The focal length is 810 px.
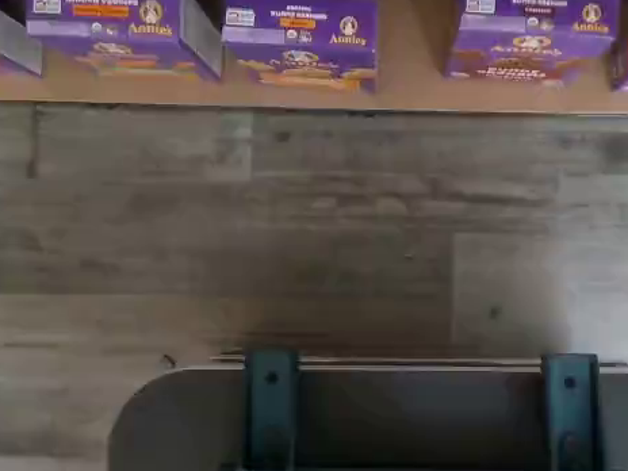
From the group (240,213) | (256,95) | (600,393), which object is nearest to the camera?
(600,393)

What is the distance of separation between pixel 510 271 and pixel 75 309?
0.533 metres

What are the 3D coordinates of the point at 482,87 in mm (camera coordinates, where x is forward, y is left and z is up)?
(907, -189, 166)

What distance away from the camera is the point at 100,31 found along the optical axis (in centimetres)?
73.4

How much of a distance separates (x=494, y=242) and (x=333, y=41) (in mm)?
370

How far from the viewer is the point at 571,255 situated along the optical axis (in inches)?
38.01

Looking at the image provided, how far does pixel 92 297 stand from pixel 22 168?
17.8 cm

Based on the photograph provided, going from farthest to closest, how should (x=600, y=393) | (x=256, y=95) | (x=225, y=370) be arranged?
(x=256, y=95) > (x=225, y=370) > (x=600, y=393)

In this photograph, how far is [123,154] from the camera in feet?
3.323

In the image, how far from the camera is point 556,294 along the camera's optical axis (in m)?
0.967

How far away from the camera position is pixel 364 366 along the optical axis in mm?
675

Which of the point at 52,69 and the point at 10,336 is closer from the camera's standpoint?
the point at 52,69

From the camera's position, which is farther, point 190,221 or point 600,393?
point 190,221

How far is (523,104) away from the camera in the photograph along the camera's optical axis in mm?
905

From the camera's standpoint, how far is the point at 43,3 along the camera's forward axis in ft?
2.420

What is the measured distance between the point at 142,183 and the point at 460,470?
54.5 centimetres

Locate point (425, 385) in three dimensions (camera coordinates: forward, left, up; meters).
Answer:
(0.663, -0.092, -0.123)

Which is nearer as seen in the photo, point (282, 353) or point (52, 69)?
point (282, 353)

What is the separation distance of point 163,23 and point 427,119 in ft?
1.220

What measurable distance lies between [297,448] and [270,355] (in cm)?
7.5

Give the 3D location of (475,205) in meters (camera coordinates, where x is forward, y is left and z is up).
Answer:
(0.977, -0.196, 0.037)

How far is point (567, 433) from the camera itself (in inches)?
24.37

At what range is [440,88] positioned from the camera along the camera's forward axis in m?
0.912
